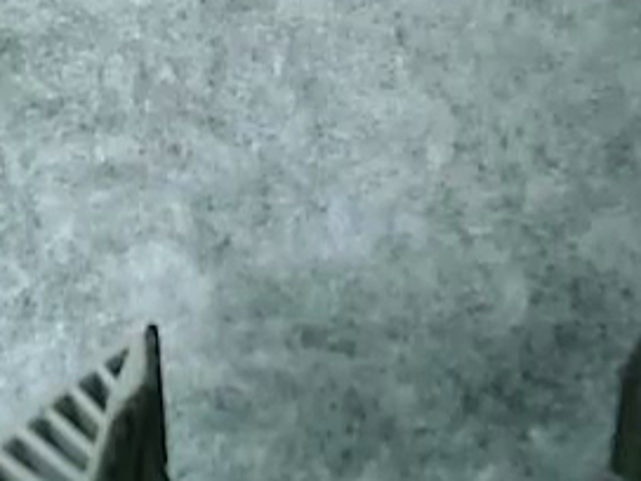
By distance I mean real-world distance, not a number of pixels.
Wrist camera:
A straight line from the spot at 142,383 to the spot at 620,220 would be 71 millimeters long.
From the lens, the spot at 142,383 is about 113 millimeters away.
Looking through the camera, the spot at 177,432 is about 147 millimeters away.
